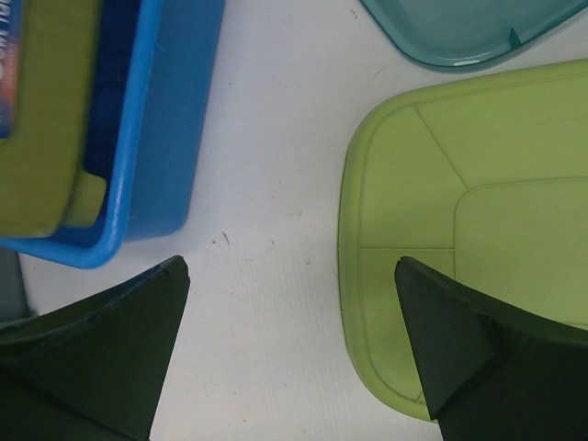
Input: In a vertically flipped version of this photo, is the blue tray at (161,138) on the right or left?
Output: Left.
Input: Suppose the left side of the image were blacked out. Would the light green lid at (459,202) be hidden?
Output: No.
